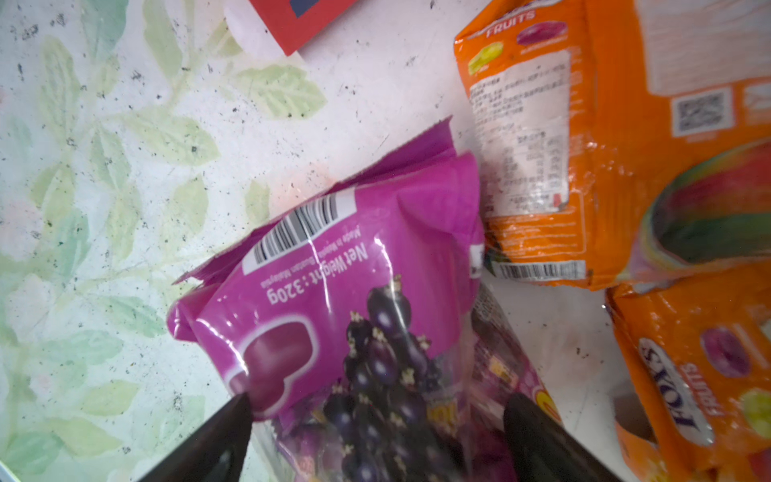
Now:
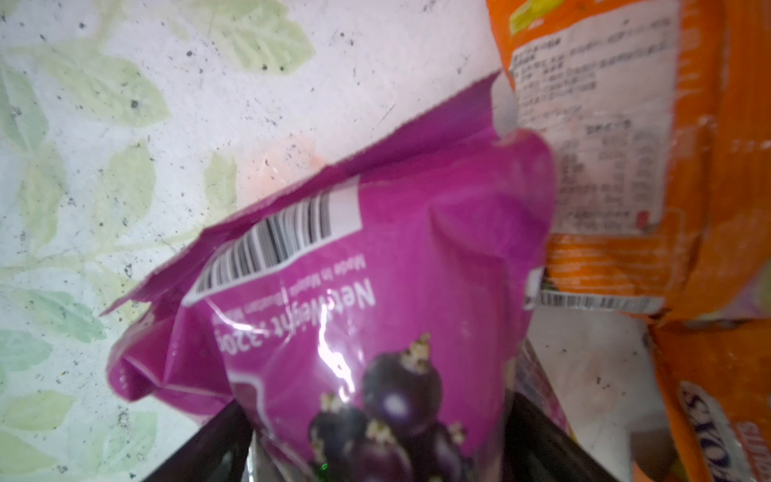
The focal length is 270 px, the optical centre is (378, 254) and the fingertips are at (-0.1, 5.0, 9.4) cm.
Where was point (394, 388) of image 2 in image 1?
[382, 309]
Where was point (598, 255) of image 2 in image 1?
[533, 230]
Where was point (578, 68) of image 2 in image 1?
[511, 97]
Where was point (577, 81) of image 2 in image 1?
[510, 107]
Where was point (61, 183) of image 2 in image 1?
[138, 211]
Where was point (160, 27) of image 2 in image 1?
[214, 93]
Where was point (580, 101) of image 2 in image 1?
[512, 120]
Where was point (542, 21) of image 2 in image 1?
[487, 66]
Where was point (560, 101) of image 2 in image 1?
[500, 121]
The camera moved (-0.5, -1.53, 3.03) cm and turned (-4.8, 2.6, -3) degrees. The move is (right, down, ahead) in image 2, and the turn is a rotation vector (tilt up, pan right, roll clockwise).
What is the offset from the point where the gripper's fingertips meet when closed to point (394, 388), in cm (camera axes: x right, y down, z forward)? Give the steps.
Same point in image 1: (382, 309)
Lens distortion: small
Corrected for the turn = (382, 309) rotated by (4.8, -2.6, 3) degrees = (368, 286)
Parallax in y = 286 - 388 = -102 px
Pixels from centre = 286 - 254 = 32 px
Depth = (focal length * move down - pixels from centre * move ahead) / parallax = (270 * (-1.53) - 32 * 3.03) / (-102) = (-413.1 - 96.96) / (-102) = -510.06 / (-102) = 5.0 cm
Right of the camera: about 0.3 cm
Down from the camera: about 2.3 cm
From the fingertips = (right, down, depth) - fingertips = (0.3, 2.3, 5.0) - (-0.1, 5.0, 9.4) = (0.4, -2.7, -4.4) cm
Between the fingers? no
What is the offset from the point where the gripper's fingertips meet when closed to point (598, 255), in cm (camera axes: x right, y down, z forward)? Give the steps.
Same point in image 1: (533, 230)
Lens distortion: small
Corrected for the turn = (533, 230) rotated by (4.8, -2.6, 3) degrees = (520, 216)
Parallax in x = 520 - 598 = -78 px
Pixels from centre = 520 - 378 = 142 px
Depth = (focal length * move right - pixels from centre * move ahead) / parallax = (270 * (-0.5) - 142 * 3.03) / (-78) = (-135 - 430.26) / (-78) = -565.26 / (-78) = 7.2 cm
Right of the camera = (x - centre x) * depth / focal length = (598 - 378) * 7.2 / 270 = 5.9 cm
Down from the camera = (y - centre y) * depth / focal length = (255 - 254) * 7.2 / 270 = 0.0 cm
From the fingertips = (right, down, depth) - fingertips = (5.9, 0.0, 7.2) - (-0.1, 5.0, 9.4) = (6.0, -5.0, -2.2) cm
Between the fingers? no
